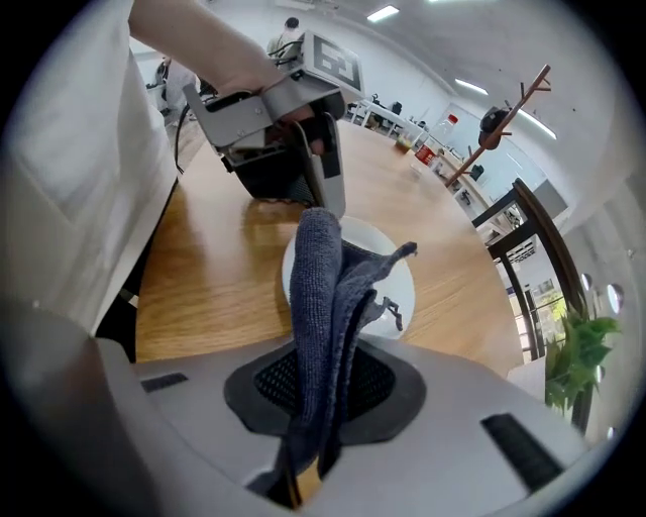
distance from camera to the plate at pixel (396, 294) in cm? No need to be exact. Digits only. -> 16
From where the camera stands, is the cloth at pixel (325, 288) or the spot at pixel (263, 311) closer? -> cloth at pixel (325, 288)
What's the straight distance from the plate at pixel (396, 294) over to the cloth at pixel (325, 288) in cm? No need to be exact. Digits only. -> 12
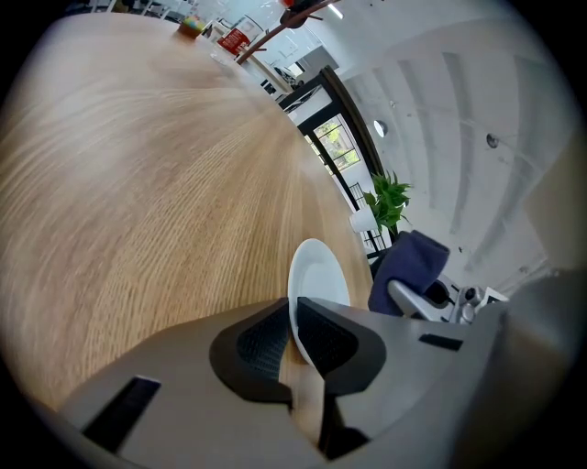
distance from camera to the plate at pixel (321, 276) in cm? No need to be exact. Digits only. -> 17
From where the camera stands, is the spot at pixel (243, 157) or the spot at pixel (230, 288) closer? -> spot at pixel (230, 288)
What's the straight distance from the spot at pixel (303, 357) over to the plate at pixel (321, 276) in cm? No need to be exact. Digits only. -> 9
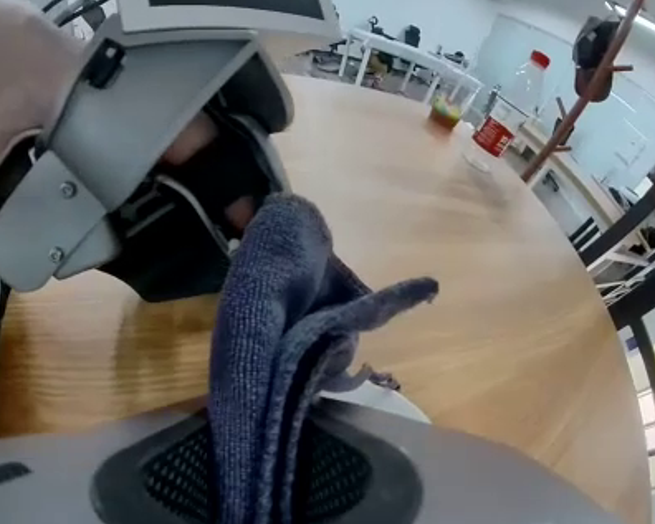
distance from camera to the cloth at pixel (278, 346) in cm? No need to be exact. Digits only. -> 8
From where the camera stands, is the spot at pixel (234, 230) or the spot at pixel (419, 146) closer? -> spot at pixel (234, 230)
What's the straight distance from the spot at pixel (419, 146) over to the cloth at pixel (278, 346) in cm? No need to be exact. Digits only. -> 41
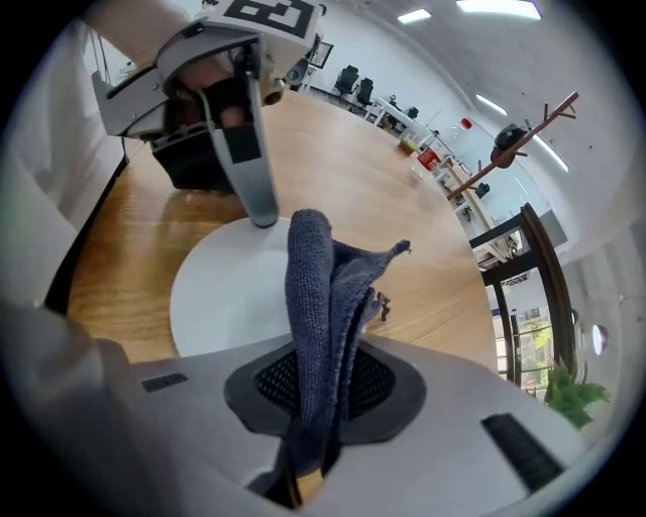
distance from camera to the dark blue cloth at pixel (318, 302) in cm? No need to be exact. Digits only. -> 8
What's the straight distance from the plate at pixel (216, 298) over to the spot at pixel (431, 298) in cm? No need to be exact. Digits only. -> 25
